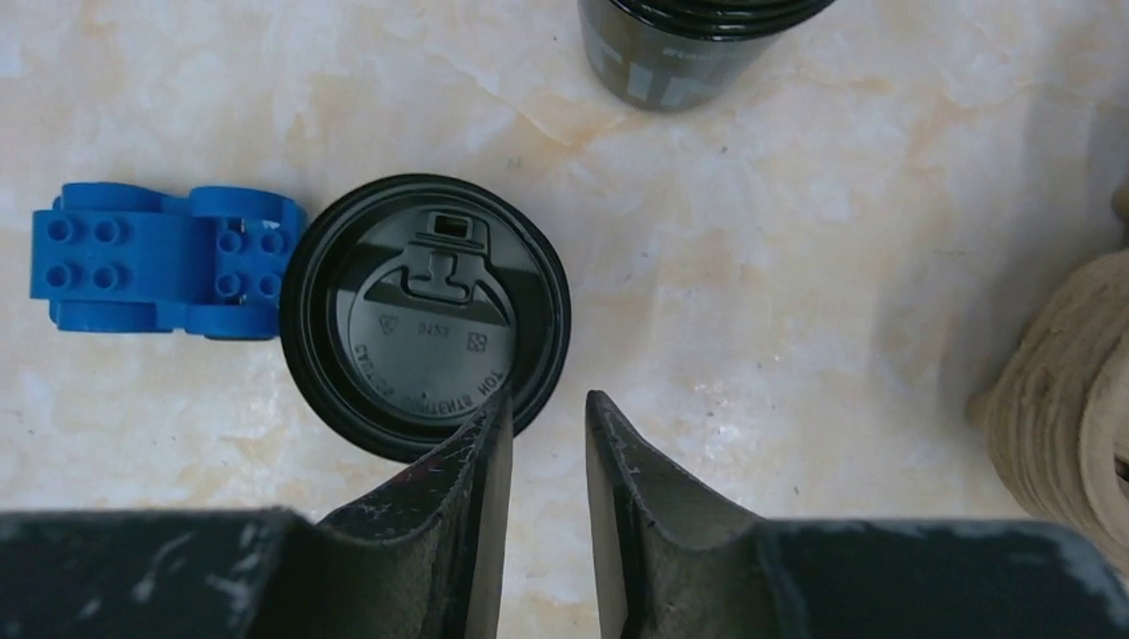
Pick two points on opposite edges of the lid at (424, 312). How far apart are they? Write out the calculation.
Actual size: about 9.5 cm
Endpoints: (283, 350), (564, 275)
Apparent size = sqrt((564 - 283)^2 + (350 - 275)^2) = 291 px
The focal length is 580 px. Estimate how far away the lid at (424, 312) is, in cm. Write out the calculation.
Depth = focal length * actual size / apparent size = 580 * 9.5 / 291 = 18.9 cm
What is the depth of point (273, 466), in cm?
23.9
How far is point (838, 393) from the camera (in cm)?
24.0
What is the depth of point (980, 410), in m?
0.228
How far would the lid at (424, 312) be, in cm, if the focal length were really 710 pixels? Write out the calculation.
Depth = focal length * actual size / apparent size = 710 * 9.5 / 291 = 23.2 cm
